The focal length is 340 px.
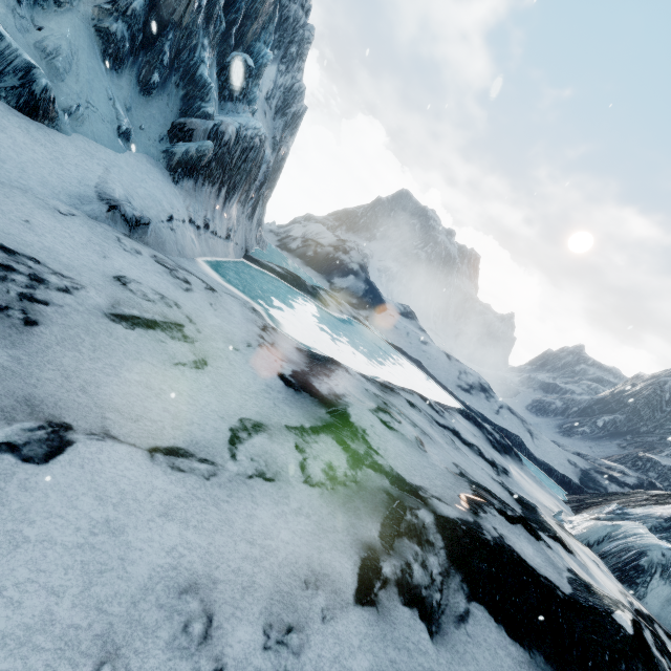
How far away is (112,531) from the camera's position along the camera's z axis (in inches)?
101

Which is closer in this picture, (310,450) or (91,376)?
(91,376)

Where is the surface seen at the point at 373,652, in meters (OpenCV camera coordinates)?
(0.35, 2.87, 3.04)

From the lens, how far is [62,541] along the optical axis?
2305 mm

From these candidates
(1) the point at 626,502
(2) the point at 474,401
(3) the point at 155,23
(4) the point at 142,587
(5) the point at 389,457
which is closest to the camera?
(4) the point at 142,587

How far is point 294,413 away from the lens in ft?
19.8

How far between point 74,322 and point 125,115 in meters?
10.5

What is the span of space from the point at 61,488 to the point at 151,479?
0.70m

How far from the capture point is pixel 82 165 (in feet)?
28.2

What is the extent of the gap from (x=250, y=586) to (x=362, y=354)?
1727cm

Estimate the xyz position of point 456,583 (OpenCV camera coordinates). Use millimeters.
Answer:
(1537, 3147, 4258)

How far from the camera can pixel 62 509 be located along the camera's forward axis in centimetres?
246

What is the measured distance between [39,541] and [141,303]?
417 cm

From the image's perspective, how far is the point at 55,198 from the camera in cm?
705

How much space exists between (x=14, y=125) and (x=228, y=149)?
331 inches

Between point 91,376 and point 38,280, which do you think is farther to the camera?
point 38,280

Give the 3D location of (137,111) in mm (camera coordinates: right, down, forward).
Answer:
(-6816, -7720, 11570)

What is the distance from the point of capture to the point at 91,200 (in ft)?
26.3

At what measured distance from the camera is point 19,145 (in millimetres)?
7105

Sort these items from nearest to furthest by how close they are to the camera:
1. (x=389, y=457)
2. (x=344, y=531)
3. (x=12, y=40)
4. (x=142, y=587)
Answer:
(x=142, y=587)
(x=344, y=531)
(x=389, y=457)
(x=12, y=40)

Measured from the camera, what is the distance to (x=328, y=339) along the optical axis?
17.4m

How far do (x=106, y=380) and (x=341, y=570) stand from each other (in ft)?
11.1

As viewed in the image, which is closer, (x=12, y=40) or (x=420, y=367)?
(x=12, y=40)
